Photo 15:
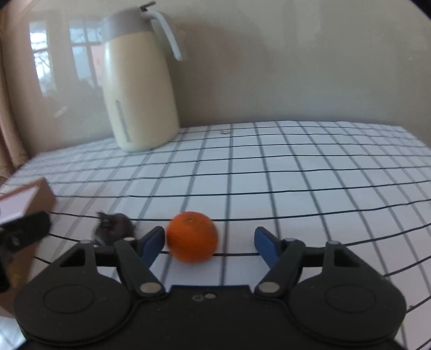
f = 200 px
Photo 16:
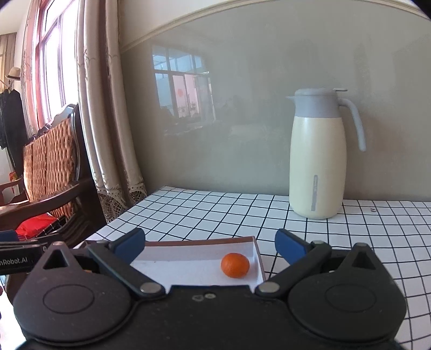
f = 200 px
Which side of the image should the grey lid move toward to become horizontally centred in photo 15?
right
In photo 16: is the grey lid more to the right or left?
right
